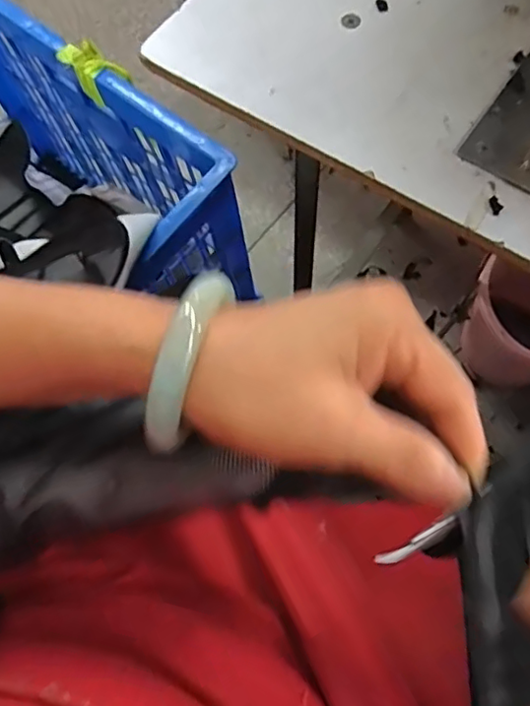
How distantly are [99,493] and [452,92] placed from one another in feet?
1.19

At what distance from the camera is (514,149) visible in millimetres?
395

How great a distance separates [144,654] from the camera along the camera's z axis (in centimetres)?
34.4

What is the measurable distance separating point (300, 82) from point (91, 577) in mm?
381

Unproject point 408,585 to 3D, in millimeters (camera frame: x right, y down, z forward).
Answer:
(112, 181, 457)

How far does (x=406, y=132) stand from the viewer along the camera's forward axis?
41.6 cm

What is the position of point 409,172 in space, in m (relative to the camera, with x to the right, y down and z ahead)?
(0.102, -0.128, 0.406)

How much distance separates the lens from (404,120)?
0.42 m

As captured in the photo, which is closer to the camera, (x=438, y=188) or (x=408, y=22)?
(x=438, y=188)

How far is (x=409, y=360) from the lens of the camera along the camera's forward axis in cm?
20.3

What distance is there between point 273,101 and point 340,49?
2.83 inches

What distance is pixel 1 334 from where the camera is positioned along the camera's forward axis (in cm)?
23.0

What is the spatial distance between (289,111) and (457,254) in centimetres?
77.3

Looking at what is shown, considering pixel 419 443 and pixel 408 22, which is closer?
pixel 419 443

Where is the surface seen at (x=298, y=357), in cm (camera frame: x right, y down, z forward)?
(1.2, 0.2, 19.9)

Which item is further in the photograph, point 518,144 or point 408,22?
point 408,22

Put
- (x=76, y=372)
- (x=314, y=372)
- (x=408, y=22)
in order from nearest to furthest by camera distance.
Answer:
(x=314, y=372) < (x=76, y=372) < (x=408, y=22)

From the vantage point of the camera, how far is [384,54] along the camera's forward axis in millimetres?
445

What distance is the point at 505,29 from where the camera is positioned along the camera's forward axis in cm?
43.8

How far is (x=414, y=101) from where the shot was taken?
423 millimetres

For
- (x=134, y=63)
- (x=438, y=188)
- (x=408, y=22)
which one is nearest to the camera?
(x=438, y=188)

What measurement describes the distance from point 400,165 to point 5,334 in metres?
0.29

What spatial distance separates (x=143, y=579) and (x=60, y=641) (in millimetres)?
65
